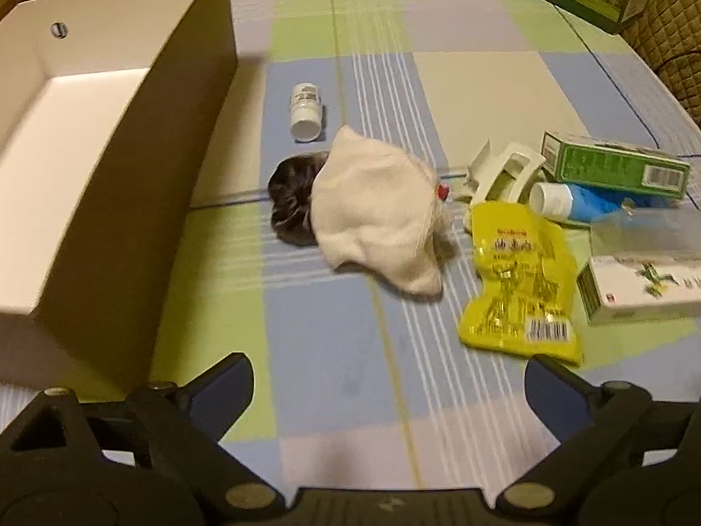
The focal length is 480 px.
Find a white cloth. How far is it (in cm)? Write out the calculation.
Pixel: (379, 212)
Edges: (367, 267), (405, 152)
Size in pixels = sqrt((405 - 367)^2 + (267 - 152)^2) = 121 px
Real size: about 7.1 cm
Distance from the camera = focal length * real size / size in pixels = 480 * 7.1 / 121 = 28.2 cm
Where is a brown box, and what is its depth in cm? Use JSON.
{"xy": [46, 166], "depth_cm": 33.5}
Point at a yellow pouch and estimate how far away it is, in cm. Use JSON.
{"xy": [521, 313], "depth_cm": 27.7}
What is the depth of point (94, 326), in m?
0.19
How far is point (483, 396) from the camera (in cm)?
25.7
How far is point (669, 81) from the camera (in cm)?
79.6
